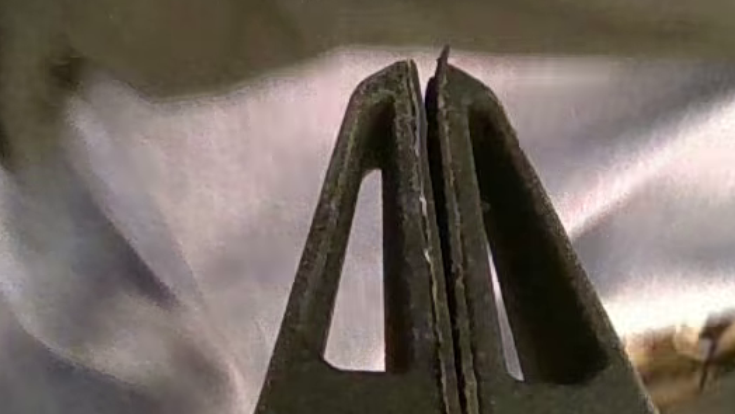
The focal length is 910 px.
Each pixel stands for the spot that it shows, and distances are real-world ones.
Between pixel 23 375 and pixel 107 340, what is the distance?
2.6 centimetres

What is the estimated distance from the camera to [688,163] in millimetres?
290

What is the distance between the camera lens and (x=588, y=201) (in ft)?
0.813

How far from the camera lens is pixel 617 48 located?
245 mm

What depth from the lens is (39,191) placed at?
0.154 metres

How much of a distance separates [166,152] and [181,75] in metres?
0.016

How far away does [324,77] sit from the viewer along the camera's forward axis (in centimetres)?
19.3

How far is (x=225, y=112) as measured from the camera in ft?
0.592

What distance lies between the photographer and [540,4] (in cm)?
21.3

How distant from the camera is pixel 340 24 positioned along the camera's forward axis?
7.29 inches

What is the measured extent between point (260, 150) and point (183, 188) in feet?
0.064

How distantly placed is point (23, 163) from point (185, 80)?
0.107 feet

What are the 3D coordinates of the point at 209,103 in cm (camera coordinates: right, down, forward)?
(-3.1, -2.0, 17.5)

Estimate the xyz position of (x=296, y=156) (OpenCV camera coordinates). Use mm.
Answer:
(-16, -11, 197)

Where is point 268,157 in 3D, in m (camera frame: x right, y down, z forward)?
(-0.021, -0.011, 0.192)

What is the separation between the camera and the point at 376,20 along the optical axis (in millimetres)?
191
